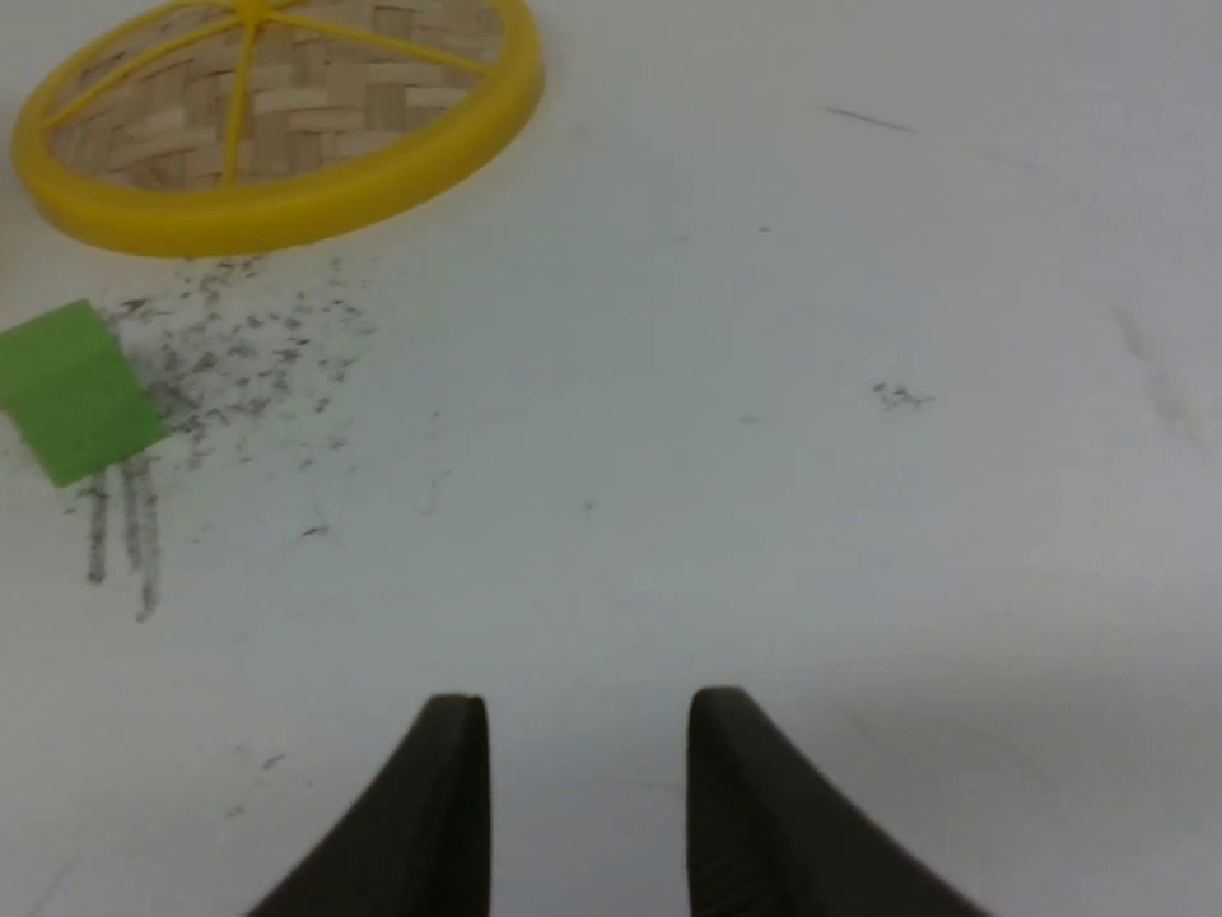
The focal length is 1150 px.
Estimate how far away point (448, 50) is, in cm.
45.3
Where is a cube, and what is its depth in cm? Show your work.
Location: (55, 367)
Edge pixels: (28, 322), (110, 465)
Size in pixels = √((110 − 28)² + (465 − 322)²) = 165 px
Real size ≈ 4.7 cm
Depth = focal length × real size ÷ size in pixels = 1150 × 4.7 ÷ 165 = 32.8 cm
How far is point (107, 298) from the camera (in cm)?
40.5
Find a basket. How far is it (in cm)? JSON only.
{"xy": [252, 122], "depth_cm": 42.6}
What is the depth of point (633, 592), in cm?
27.4
